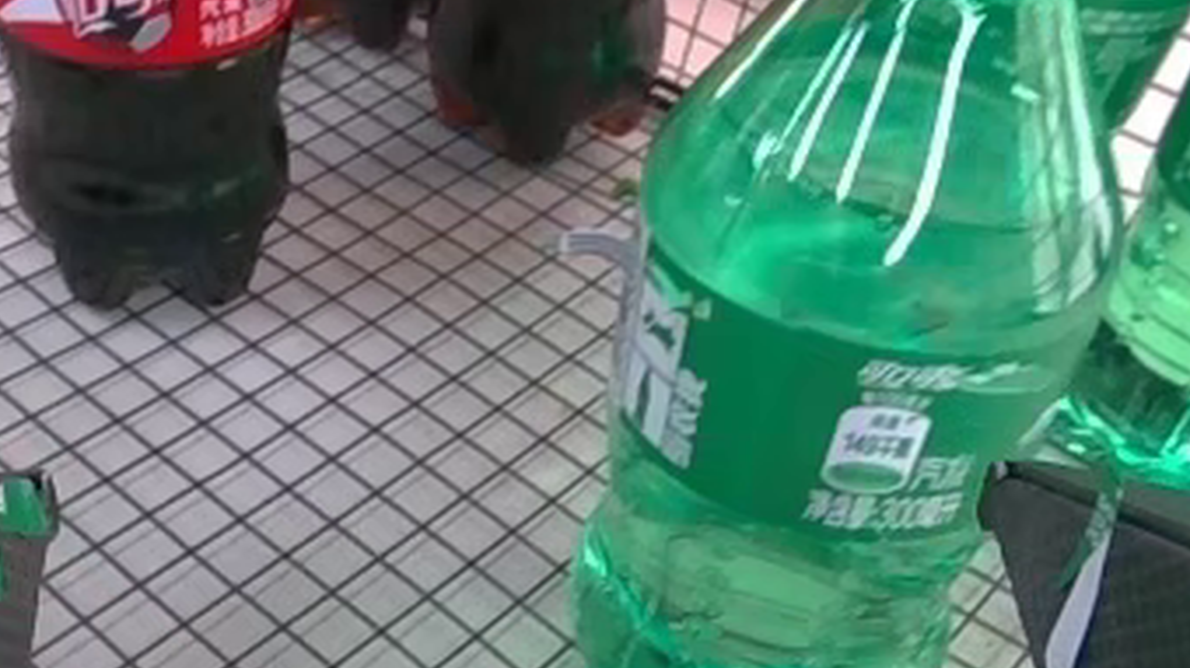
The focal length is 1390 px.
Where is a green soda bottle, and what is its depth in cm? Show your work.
Location: (880, 190)
Edge pixels: (640, 196), (1098, 313)
Size in pixels = √((1098 - 640)² + (313 - 196)²) = 473 px
Real size ≈ 5.8 cm
Depth = focal length × real size / size in pixels = 1390 × 5.8 / 473 = 17.0 cm
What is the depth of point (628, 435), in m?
0.20
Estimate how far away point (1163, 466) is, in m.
0.28
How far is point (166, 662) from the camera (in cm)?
25.3
